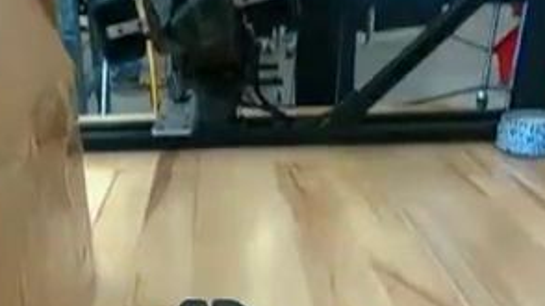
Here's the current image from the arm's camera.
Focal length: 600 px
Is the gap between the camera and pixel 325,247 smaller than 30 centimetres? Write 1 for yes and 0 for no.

0

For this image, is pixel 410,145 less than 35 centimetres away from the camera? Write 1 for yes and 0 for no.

0

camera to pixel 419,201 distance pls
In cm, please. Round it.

51 centimetres

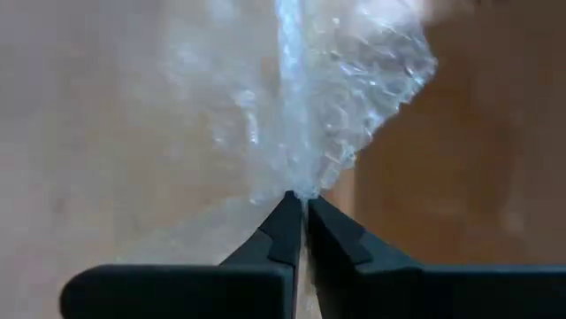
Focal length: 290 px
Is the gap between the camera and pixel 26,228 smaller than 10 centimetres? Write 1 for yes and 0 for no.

0

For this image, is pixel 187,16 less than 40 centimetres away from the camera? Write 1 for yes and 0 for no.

1

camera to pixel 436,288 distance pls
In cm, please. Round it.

4 centimetres

